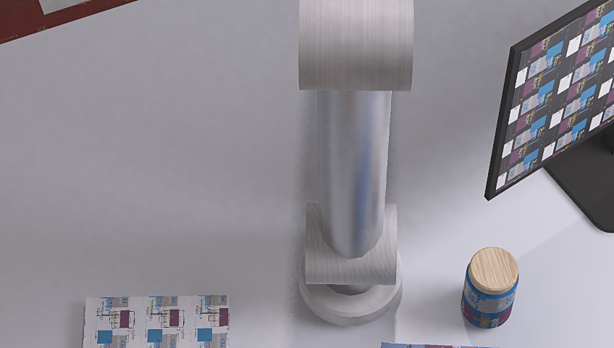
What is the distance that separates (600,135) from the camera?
6.595ft

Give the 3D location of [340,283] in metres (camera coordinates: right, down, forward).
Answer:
(0.040, 0.132, 1.826)

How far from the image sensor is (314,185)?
199.0 cm

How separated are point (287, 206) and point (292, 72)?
0.687 ft

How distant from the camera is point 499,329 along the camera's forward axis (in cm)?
188.3

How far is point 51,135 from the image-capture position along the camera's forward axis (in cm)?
203.4

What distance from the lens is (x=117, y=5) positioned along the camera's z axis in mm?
2889

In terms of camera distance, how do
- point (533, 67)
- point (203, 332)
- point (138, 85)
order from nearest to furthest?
point (533, 67) → point (203, 332) → point (138, 85)

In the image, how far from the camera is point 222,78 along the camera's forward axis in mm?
2076

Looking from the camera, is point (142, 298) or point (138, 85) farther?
point (138, 85)

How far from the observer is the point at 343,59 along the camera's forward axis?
56.24 inches

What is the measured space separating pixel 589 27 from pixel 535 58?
0.075 metres

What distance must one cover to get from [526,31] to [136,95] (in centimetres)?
54.5

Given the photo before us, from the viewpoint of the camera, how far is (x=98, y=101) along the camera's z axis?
6.760 ft

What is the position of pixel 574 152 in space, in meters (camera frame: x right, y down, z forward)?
(0.352, -0.028, 1.997)

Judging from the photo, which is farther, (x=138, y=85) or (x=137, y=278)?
(x=138, y=85)

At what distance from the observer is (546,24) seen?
211.3 centimetres

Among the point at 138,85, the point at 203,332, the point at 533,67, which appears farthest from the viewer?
the point at 138,85

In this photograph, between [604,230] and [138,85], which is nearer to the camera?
[604,230]

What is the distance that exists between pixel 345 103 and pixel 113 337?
20.97 inches

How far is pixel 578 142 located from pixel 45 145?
703 millimetres

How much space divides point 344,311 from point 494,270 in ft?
0.638

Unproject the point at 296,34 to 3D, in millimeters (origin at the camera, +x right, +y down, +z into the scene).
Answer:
(-15, -194, 2111)
